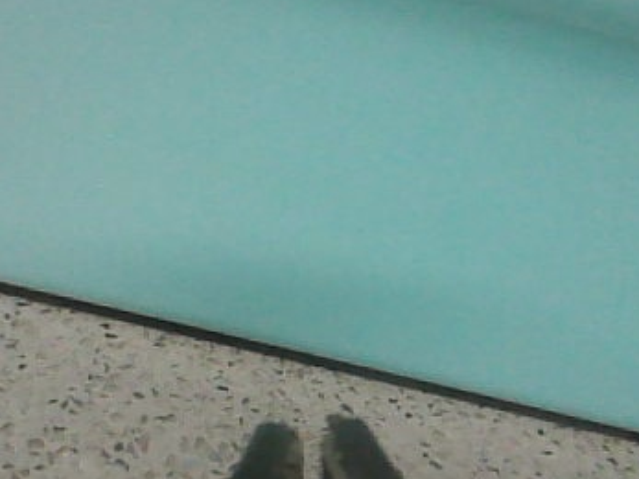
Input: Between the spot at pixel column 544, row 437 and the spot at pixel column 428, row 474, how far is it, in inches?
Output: roughly 1.3 in
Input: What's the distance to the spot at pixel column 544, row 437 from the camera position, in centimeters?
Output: The camera is 20.3 cm from the spot at pixel column 544, row 437.
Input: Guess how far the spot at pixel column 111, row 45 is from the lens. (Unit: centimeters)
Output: 15.5 cm, roughly.
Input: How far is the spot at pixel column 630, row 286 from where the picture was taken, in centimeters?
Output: About 18.0 cm from the camera.
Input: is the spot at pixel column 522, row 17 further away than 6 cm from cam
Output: yes
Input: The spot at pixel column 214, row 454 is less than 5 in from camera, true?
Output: no
